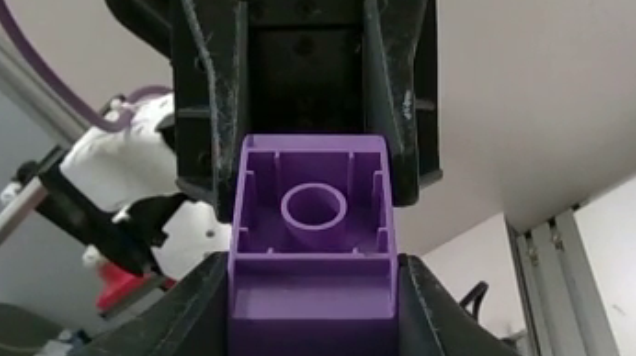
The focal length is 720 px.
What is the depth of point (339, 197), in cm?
14.9
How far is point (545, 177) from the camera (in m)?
0.785
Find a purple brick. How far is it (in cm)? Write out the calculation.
Position in the image: (315, 268)
Edges: (228, 260), (396, 260)
Size in pixels = 396 - 228 = 168 px
Physical size ~ 3.1 cm
Depth = focal length * physical size / size in pixels = 720 * 3.1 / 168 = 13.3 cm
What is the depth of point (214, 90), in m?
0.175
